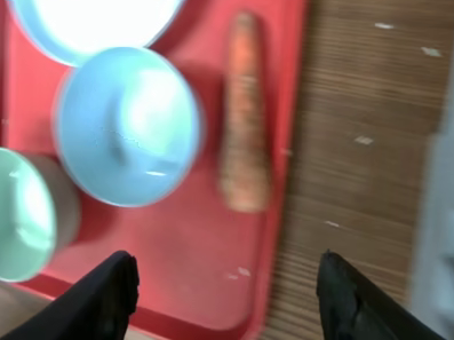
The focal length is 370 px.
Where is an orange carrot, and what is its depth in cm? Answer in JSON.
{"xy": [245, 161], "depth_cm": 25.8}
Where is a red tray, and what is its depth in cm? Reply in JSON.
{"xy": [201, 246], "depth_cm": 30.8}
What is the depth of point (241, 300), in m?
0.300
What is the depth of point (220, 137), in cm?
29.6
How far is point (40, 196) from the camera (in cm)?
36.0
